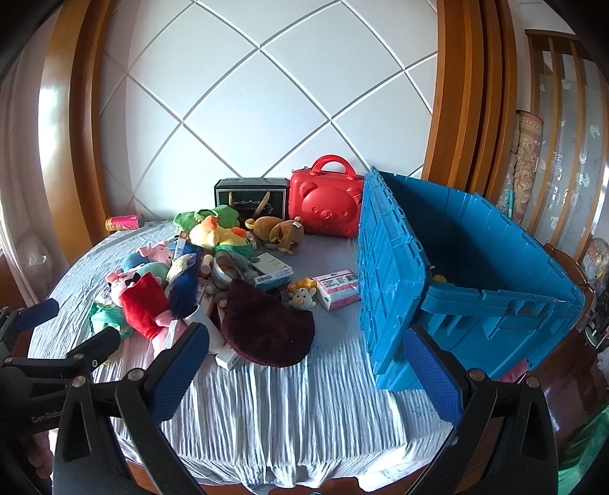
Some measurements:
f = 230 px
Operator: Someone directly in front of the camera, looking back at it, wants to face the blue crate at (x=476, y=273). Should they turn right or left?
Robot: left
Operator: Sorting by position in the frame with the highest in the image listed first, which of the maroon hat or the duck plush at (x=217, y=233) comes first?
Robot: the duck plush
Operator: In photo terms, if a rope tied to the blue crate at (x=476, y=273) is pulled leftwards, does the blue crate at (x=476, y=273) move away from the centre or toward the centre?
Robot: toward the centre
